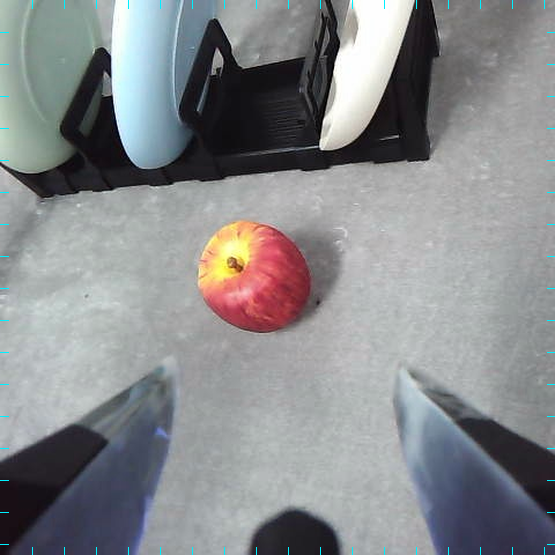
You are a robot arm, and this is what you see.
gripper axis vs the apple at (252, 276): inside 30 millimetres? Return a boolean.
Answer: False
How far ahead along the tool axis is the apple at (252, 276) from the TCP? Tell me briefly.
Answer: Around 180 millimetres forward.
